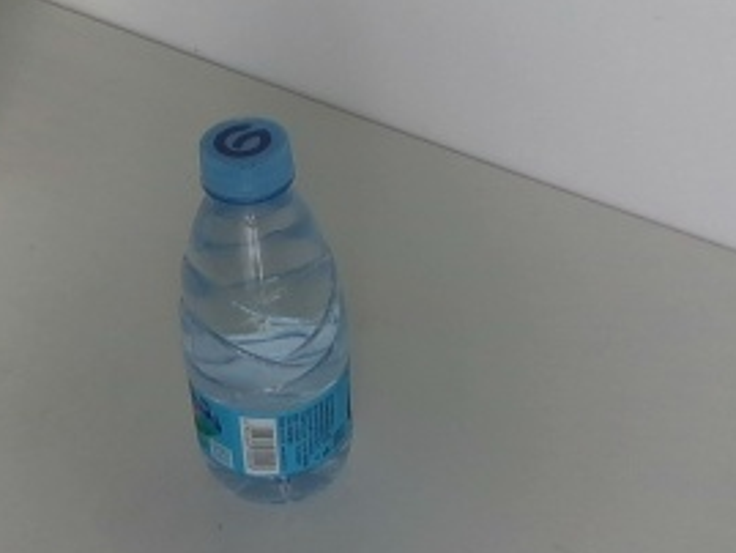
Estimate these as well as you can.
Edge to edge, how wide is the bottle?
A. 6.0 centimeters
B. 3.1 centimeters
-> A.
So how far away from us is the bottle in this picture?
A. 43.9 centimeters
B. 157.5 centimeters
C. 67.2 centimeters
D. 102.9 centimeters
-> A.
